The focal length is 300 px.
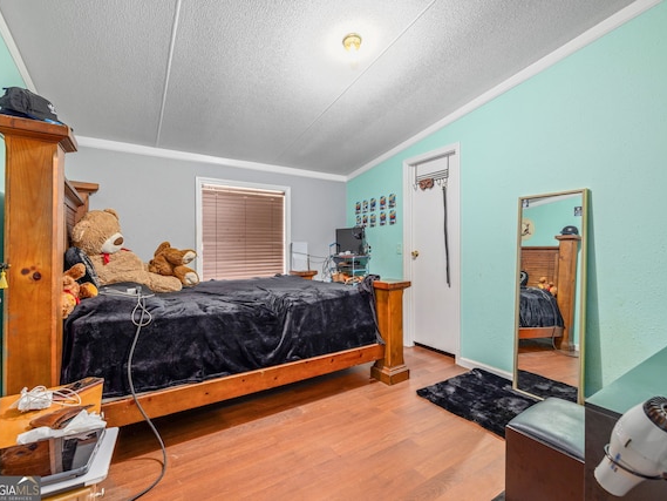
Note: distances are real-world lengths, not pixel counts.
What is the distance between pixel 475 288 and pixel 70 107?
3.71 m

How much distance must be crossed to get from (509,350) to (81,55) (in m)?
3.70

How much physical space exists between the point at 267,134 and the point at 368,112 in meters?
1.04

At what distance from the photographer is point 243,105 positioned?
254cm

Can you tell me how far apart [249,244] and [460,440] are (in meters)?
3.03

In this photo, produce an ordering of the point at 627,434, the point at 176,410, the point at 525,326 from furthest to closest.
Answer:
the point at 525,326, the point at 176,410, the point at 627,434

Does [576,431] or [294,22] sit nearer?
[576,431]

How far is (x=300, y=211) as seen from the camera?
13.7 ft

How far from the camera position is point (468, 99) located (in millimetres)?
2672

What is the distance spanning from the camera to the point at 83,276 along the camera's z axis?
68.2 inches

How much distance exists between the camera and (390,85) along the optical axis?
2.42 m

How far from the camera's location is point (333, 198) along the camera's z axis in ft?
14.7

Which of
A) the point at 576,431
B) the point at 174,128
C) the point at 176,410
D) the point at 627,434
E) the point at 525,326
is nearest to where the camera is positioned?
the point at 627,434

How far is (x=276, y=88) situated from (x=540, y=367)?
2950 millimetres

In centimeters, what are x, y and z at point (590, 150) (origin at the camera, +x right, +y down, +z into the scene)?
(174, -68, 198)

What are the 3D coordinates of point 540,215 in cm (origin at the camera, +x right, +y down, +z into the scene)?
(159, -27, 224)

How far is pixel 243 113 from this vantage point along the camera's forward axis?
2668mm

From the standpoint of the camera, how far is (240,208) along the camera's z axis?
3771mm

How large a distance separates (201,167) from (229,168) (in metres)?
0.31

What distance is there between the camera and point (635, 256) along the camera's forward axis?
177 cm

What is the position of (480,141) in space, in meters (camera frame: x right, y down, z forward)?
(1.34, -0.99, 2.69)
